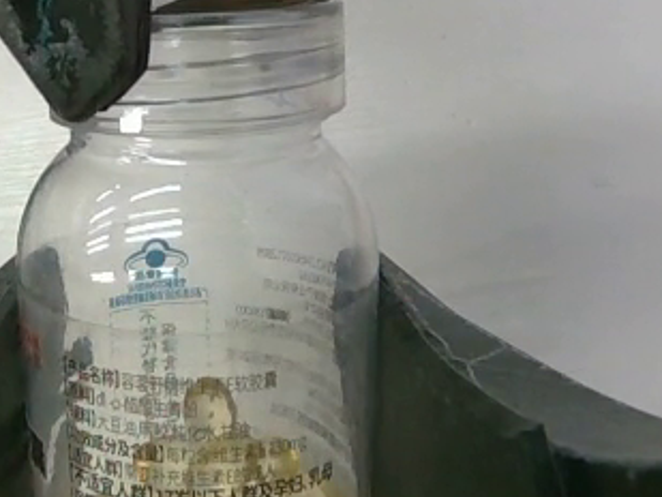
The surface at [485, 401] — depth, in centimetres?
8.5 cm
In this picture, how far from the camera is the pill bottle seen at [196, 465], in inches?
3.9 in
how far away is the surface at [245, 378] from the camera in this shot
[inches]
4.0 in
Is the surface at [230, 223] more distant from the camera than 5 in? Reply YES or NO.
NO
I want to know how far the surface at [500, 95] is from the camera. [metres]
0.342 m
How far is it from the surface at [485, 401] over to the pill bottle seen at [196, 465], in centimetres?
3.6 cm
